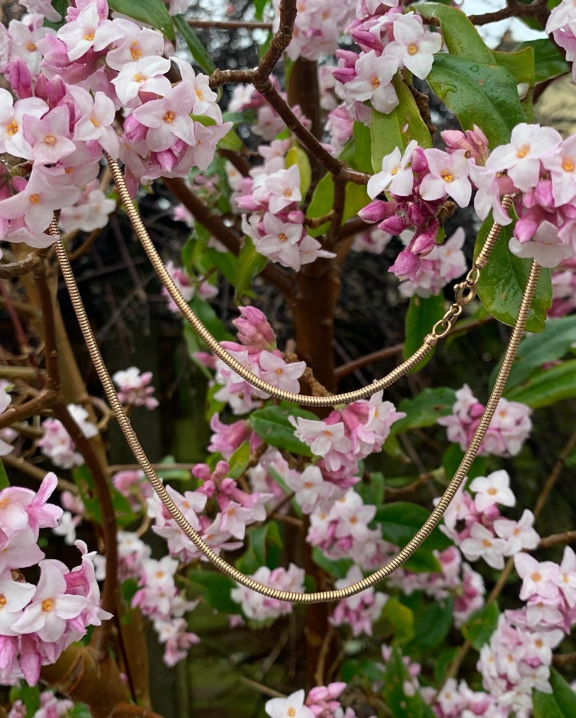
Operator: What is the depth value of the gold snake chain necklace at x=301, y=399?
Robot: About 25.4 centimeters from the camera.
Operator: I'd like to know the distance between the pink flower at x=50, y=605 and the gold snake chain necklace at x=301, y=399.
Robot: Straight line: 8.5 centimeters.
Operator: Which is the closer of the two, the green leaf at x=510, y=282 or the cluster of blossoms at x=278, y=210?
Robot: The green leaf is closer to the camera.
